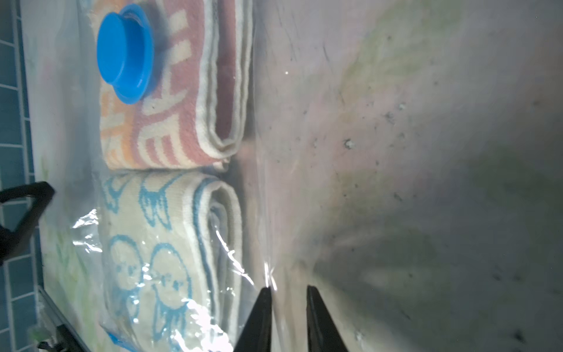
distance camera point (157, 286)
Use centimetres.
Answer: 13.8 centimetres
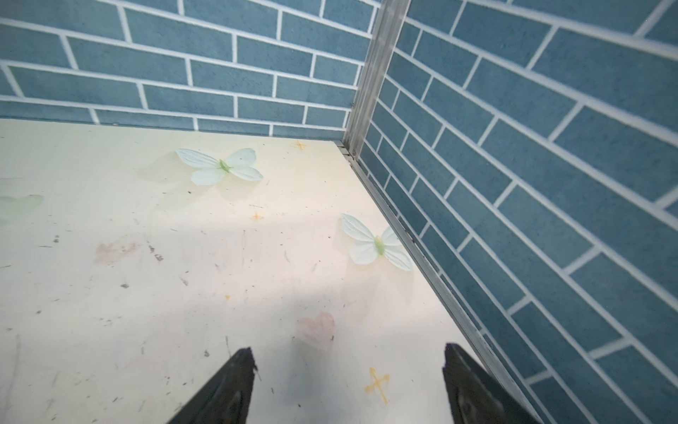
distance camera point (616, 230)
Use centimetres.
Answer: 20.6 centimetres
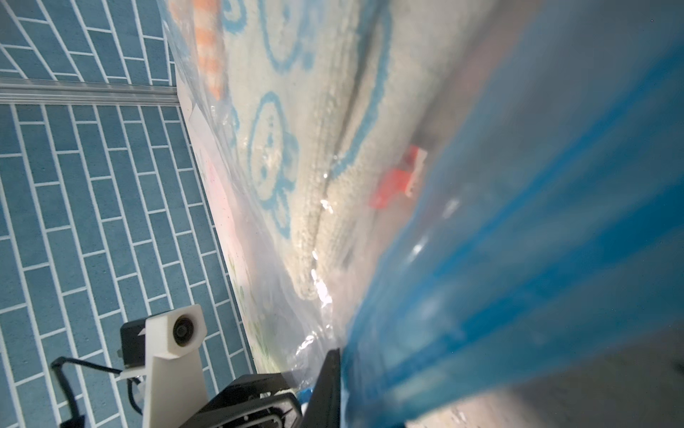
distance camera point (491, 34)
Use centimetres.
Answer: 5.1 centimetres
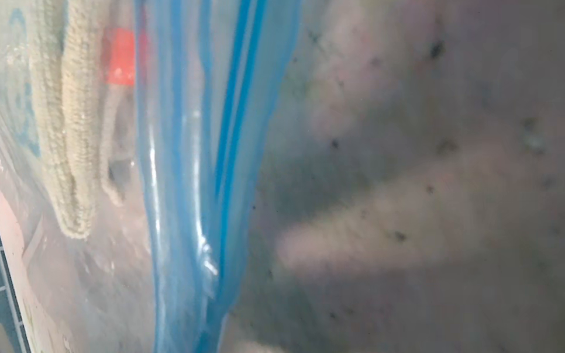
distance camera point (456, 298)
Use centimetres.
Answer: 7.2 centimetres
